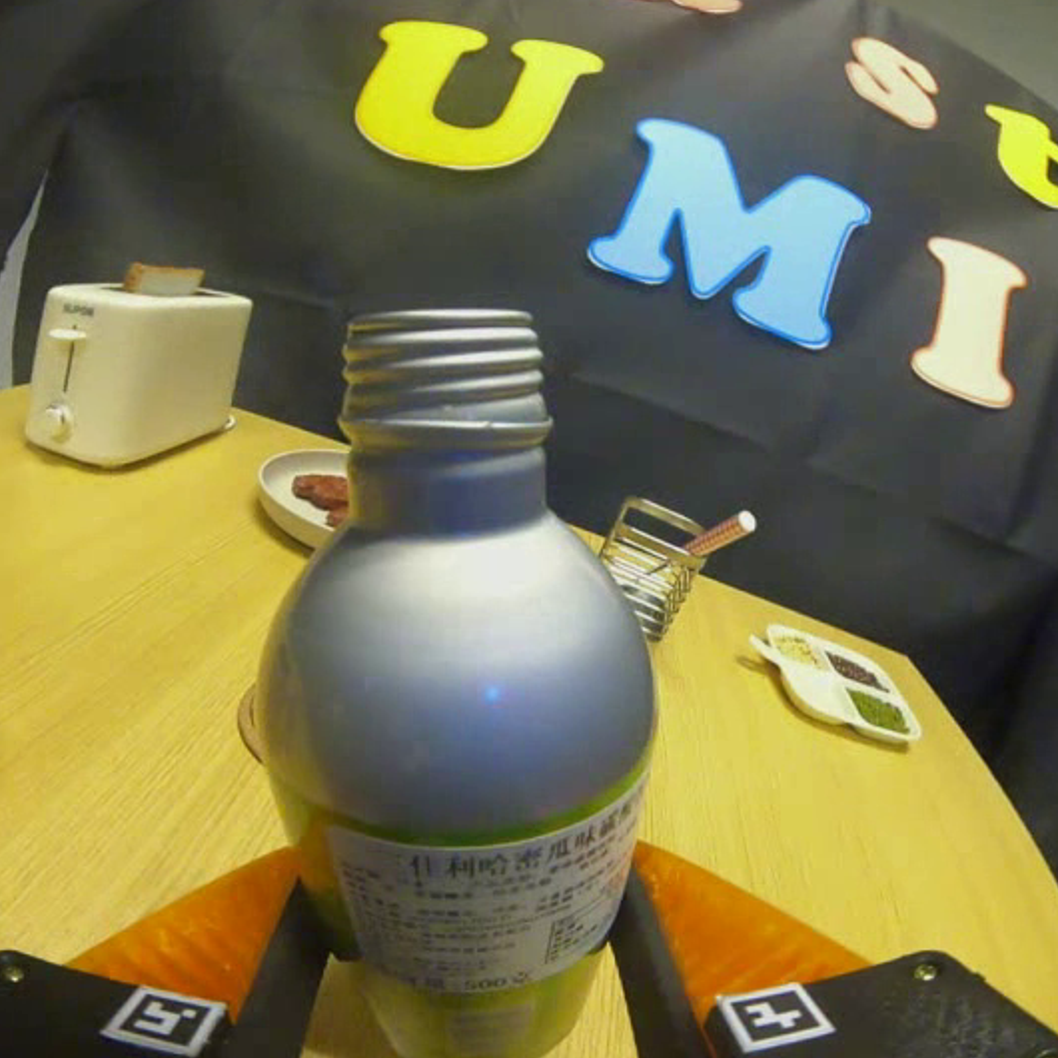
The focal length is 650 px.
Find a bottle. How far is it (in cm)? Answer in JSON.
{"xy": [456, 681], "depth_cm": 7.7}
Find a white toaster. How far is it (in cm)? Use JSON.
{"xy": [136, 352], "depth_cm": 46.4}
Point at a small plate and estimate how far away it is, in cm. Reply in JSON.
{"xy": [306, 462], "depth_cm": 59.0}
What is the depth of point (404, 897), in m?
0.086
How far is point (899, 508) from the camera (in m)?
0.667
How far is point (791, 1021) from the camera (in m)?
0.061
